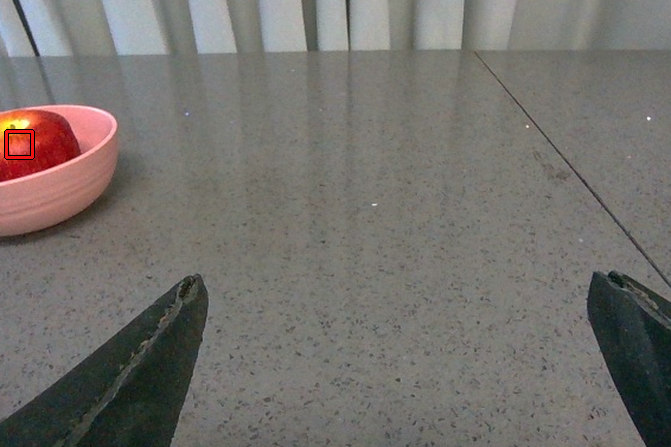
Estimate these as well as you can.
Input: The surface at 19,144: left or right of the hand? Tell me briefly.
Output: That's left.
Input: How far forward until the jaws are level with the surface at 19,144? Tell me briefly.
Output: It's 19.8 centimetres.
